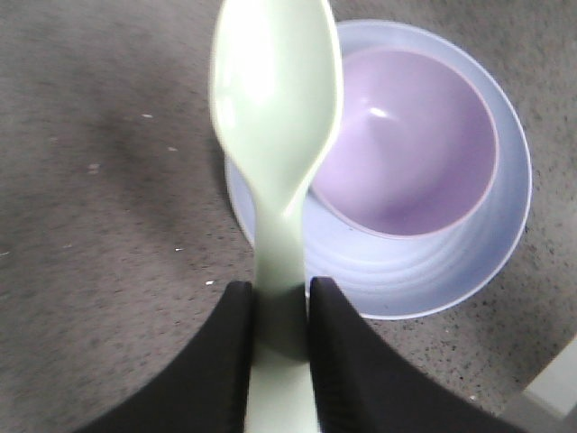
The spoon @ (x=275, y=100) has a depth from the camera of 13.1 cm.
Of pixel (x=270, y=369) and pixel (x=27, y=93), nearest the camera position is pixel (x=270, y=369).
Between pixel (x=297, y=336) and pixel (x=96, y=283), the object deeper in the scene is pixel (x=96, y=283).
Out of pixel (x=495, y=43) and pixel (x=98, y=260), the one further from the camera is pixel (x=495, y=43).
The spoon @ (x=275, y=100) and pixel (x=98, y=260) sit about 23.6 cm from each other.
